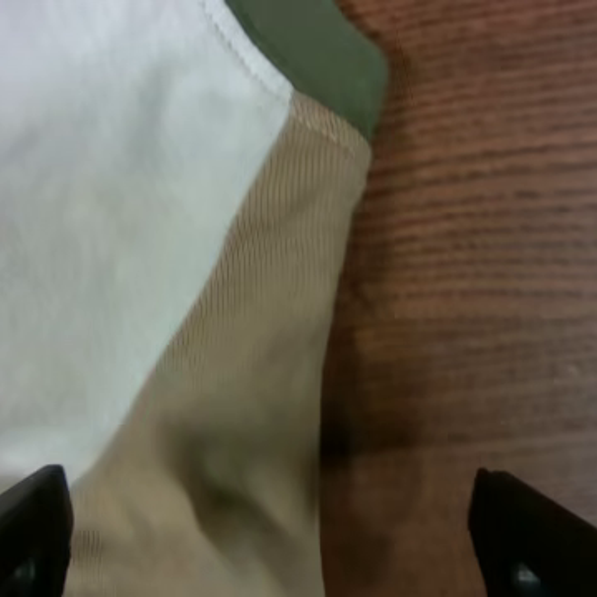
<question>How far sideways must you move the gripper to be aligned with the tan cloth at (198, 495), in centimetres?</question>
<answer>Centering the tool tip on the tan cloth at (198, 495) calls for a sideways translation of 1.9 cm left.</answer>
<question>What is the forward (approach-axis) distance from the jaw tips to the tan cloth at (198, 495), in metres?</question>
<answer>Ignoring sideways offset, the tan cloth at (198, 495) is ahead of the fingertips along the gripper's pointing direction by 0.018 m.</answer>
